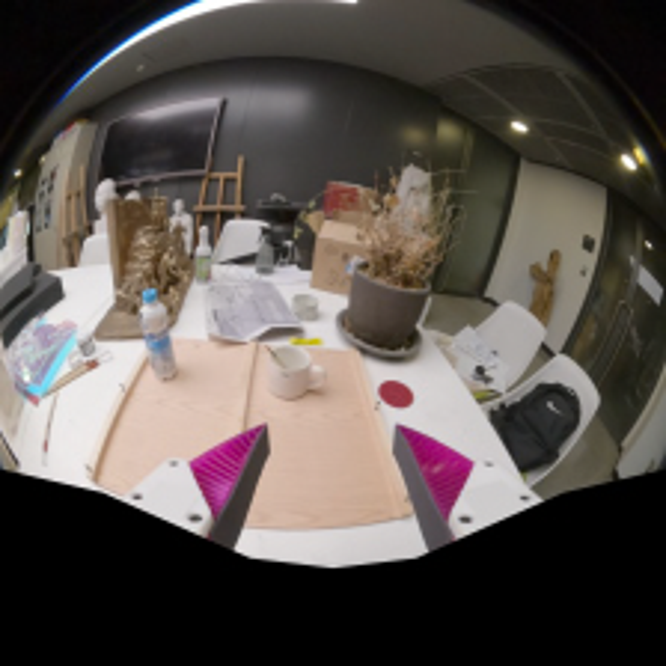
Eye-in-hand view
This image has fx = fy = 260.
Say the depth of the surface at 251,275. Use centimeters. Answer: 102.4 cm.
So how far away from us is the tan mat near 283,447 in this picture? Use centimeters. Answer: 42.4 cm.
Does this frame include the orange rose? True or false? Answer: False.
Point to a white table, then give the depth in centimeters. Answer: 447,417, 54.9 cm
